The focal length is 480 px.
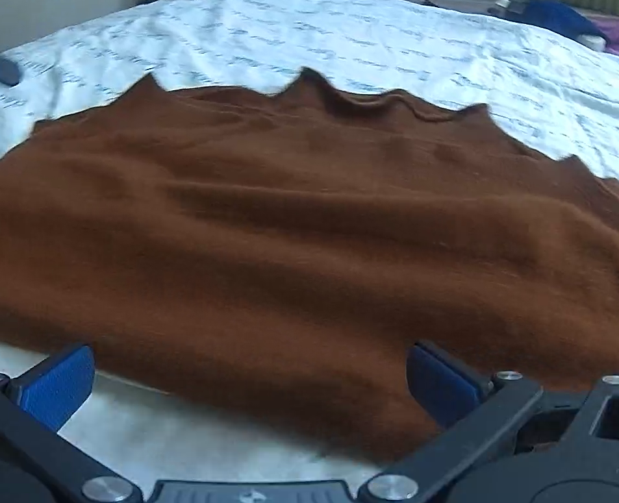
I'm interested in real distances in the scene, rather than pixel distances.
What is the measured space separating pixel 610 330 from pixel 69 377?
0.734 feet

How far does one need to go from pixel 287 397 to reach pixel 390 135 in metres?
0.222

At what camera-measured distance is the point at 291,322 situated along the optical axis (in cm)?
19.1

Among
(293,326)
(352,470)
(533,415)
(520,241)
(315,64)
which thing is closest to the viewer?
(533,415)

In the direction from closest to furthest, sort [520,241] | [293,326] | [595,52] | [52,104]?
[293,326] < [520,241] < [52,104] < [595,52]

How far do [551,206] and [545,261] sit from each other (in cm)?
4.3

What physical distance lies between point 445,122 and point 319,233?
0.640ft

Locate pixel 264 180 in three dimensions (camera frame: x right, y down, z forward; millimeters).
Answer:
(-25, -40, 268)

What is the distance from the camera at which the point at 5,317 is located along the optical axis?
0.175m

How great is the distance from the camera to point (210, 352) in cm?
17.0

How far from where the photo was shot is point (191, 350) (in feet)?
0.557

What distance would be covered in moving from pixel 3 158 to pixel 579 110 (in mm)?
517

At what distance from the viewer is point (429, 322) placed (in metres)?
0.193

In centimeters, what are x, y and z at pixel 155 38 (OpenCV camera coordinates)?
(-17.1, -24.3, 49.6)

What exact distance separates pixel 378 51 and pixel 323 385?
1.481 ft

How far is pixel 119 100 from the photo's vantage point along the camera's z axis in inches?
13.19

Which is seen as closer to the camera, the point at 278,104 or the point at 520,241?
the point at 520,241

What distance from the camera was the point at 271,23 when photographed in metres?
0.564

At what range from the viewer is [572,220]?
243mm

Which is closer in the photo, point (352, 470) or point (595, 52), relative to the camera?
point (352, 470)

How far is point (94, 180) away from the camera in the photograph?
24.7 centimetres

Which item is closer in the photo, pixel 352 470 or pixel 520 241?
pixel 352 470

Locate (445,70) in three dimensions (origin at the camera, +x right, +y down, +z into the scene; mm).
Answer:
(147, -188, 476)
